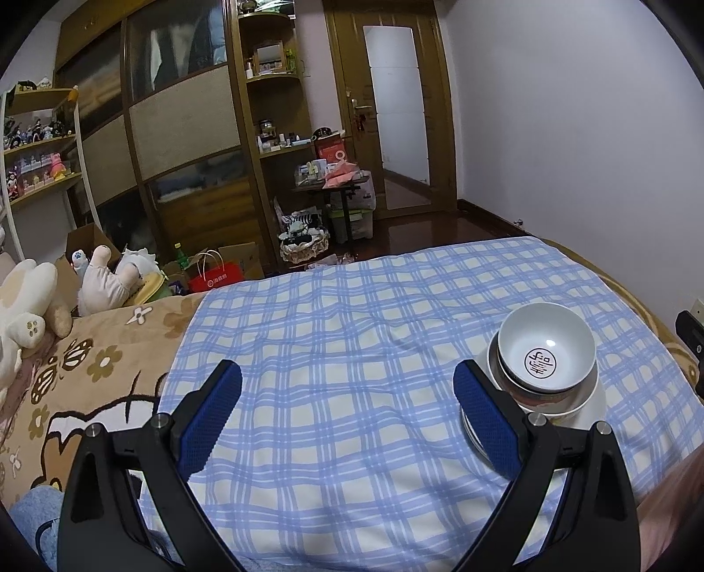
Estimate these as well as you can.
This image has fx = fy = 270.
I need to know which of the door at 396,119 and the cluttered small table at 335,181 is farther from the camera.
The door, I'd say.

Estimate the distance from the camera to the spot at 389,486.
Depth: 209 mm.

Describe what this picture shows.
A two-jawed gripper is held over a bed covered with a blue and white checked cloth, with stacked dishes on the right and a wardrobe, shelves and a wooden door behind.

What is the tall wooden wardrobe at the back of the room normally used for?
It is normally used for storing clothes and other belongings.

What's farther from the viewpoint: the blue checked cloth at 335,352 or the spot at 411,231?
My answer is the spot at 411,231.

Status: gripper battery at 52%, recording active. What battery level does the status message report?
The gripper battery is at 52%.

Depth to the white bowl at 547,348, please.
It's about 247 mm away.

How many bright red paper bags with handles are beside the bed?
There is one bright red paper bag with handles.

